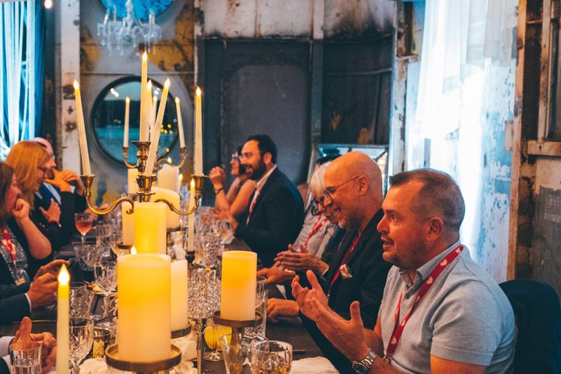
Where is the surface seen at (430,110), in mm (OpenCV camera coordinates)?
(1052, -548, 5147)

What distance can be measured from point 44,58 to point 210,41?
2.20 metres

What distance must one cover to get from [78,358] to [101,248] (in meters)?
1.16

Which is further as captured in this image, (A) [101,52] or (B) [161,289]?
(A) [101,52]

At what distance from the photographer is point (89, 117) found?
854cm

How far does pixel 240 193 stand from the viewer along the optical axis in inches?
251

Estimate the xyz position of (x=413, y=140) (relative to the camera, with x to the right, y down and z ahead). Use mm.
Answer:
(1141, -405, 6294)

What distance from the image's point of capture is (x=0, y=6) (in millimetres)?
8629

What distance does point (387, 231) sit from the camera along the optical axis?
2453 millimetres

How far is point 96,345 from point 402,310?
1.07 metres

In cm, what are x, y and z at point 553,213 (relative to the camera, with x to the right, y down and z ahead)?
(132, 13, 361)

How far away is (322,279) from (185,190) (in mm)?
2623

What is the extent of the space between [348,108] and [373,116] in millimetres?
508

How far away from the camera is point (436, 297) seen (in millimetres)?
2287

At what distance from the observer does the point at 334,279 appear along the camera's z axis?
3689mm

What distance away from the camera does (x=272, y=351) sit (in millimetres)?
1657

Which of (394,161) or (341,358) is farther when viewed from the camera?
(394,161)

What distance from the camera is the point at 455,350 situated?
216 centimetres

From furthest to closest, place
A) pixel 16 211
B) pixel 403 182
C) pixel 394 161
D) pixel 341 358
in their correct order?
pixel 394 161 > pixel 16 211 > pixel 341 358 > pixel 403 182

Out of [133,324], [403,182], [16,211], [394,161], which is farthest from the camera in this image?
[394,161]

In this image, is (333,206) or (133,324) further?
(333,206)

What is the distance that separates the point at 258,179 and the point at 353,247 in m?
2.64

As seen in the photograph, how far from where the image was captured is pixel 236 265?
1.83 metres
